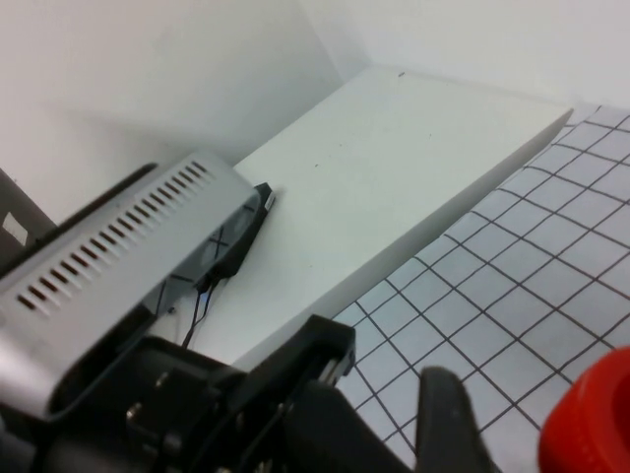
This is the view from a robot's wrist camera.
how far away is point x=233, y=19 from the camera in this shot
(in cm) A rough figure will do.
~110 centimetres

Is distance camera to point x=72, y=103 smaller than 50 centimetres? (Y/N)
N

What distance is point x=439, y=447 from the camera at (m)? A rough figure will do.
~0.08 metres

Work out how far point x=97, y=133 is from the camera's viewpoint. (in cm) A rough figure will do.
~108 centimetres

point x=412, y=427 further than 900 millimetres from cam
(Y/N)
N

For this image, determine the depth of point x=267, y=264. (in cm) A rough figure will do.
~82 centimetres

